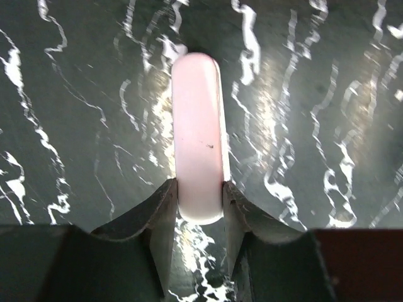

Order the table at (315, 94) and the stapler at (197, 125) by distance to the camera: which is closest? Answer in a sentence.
Of the table at (315, 94) and the stapler at (197, 125), nearest the camera position is the stapler.
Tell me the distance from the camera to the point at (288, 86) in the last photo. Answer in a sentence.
The camera sees the point at (288, 86) in the last photo at a depth of 18.9cm.
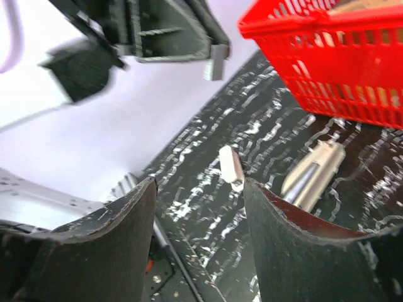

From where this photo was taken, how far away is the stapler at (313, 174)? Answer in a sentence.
The camera is separated from the stapler at (313, 174) by 40.7cm.
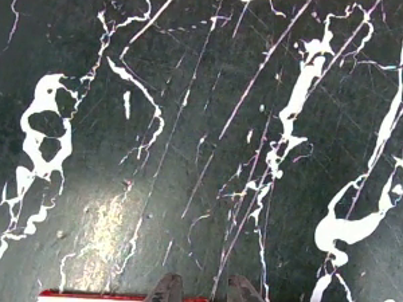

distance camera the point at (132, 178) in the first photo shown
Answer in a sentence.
The point at (132, 178) in the first photo shown sits 22.3cm from the camera.
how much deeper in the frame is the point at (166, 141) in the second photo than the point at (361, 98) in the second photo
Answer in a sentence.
Seen from the camera, the point at (166, 141) in the second photo lies further off than the point at (361, 98) in the second photo by about 40.2cm.
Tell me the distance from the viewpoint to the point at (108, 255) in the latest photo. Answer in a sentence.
The point at (108, 255) in the latest photo sits 21.2cm from the camera.
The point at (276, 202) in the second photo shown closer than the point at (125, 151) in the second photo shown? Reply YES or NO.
YES
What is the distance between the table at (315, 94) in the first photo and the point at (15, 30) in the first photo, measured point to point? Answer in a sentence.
The table at (315, 94) in the first photo and the point at (15, 30) in the first photo are 22.8cm apart.
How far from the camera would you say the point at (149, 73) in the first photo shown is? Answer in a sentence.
Relative to the camera, the point at (149, 73) in the first photo shown sits at a depth of 18.6cm.
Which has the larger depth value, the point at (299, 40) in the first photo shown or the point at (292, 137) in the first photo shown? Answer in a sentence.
Seen from the camera, of the point at (299, 40) in the first photo shown and the point at (292, 137) in the first photo shown the further one is the point at (292, 137) in the first photo shown.
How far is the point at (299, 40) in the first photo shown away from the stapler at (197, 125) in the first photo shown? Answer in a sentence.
A string stretched from the point at (299, 40) in the first photo shown to the stapler at (197, 125) in the first photo shown would measure 10.3cm.
